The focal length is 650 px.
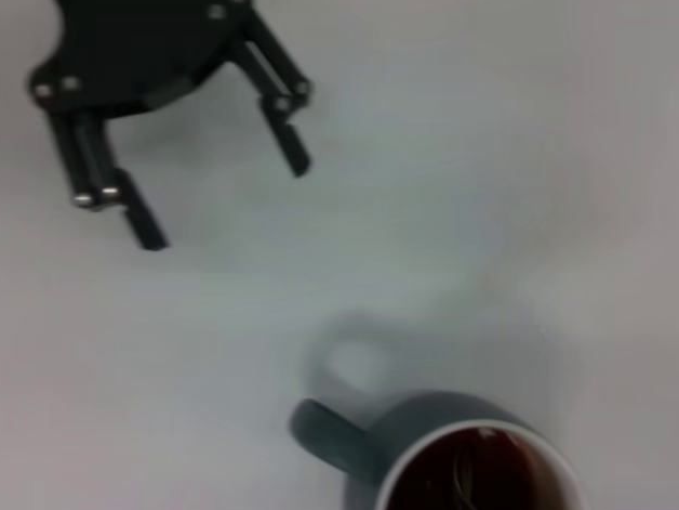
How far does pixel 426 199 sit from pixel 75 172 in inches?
6.62

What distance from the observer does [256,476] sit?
30.9 cm

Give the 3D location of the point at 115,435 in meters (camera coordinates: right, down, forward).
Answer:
(-0.104, 0.084, 0.309)

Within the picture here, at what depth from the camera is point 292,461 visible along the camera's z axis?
31.1 centimetres

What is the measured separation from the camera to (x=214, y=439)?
0.311m

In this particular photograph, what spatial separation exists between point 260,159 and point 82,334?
4.75 inches

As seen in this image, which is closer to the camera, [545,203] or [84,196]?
[84,196]

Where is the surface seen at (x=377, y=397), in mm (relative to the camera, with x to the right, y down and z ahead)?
(19, 70, 319)

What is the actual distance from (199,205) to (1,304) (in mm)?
104

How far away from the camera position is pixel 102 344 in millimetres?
315

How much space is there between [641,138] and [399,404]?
0.622 feet

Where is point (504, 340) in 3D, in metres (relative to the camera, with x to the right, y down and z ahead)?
(0.082, 0.043, 0.327)

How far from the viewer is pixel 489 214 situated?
0.337 meters

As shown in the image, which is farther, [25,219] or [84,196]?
[25,219]

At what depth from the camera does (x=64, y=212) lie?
32.5cm

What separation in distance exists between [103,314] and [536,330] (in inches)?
8.39

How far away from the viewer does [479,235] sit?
0.335 metres

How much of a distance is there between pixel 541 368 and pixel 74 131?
238 mm

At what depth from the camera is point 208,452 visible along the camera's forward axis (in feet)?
1.016

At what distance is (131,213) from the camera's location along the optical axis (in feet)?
0.833
